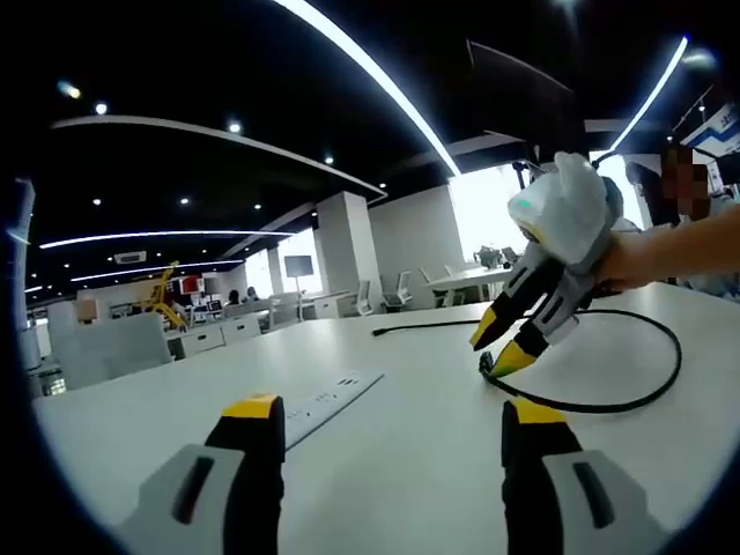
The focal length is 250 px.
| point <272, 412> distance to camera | 9 cm |
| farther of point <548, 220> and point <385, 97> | point <385, 97> |
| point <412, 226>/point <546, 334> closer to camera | point <546, 334> |
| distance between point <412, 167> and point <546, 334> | 451 cm |
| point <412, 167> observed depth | 411 cm |
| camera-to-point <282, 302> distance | 232 cm |
